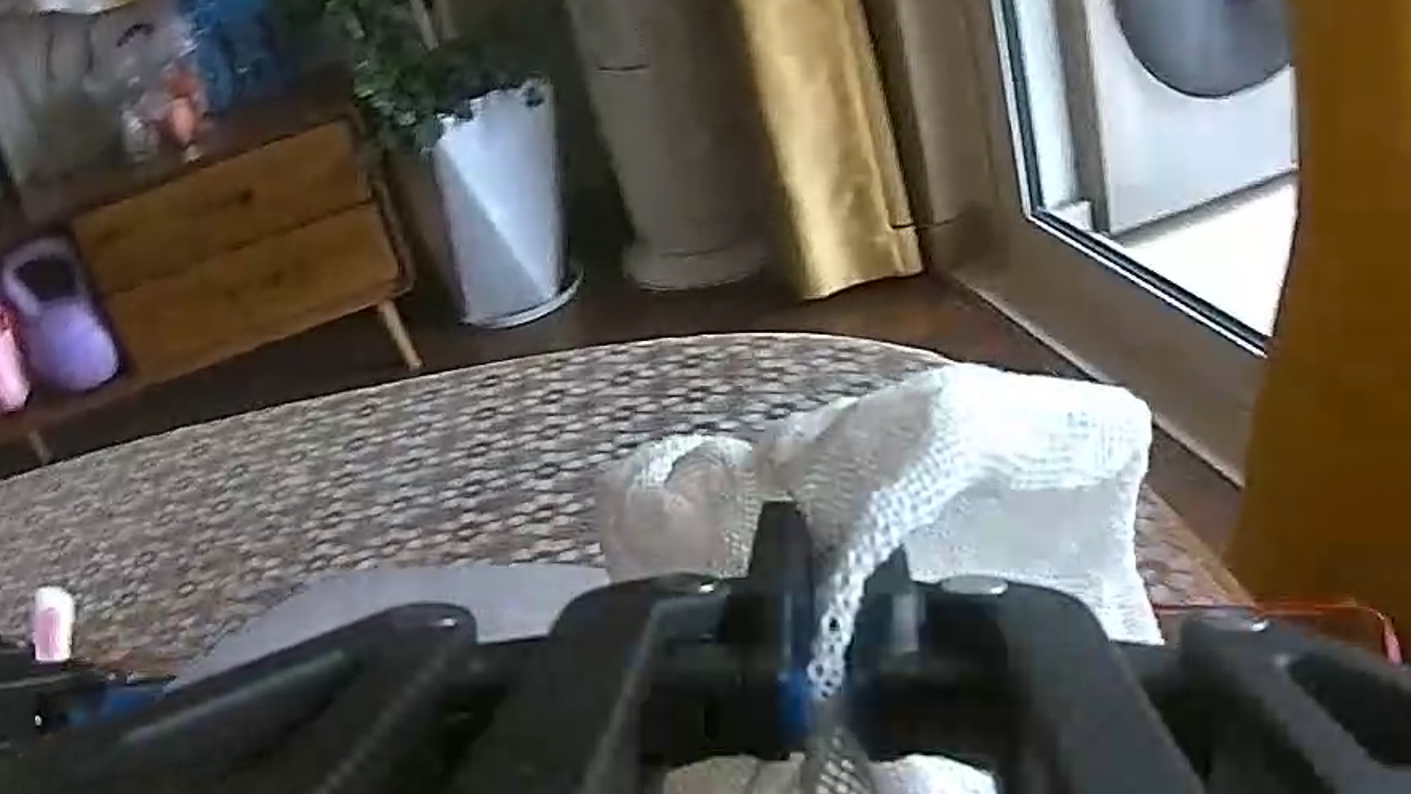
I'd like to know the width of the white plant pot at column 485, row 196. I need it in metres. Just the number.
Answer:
0.243
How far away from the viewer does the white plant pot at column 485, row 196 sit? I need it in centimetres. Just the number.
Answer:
185.0
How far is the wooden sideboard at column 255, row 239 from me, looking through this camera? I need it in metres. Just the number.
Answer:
1.718
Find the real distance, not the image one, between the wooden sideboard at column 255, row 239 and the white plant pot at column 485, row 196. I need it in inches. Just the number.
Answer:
15.0
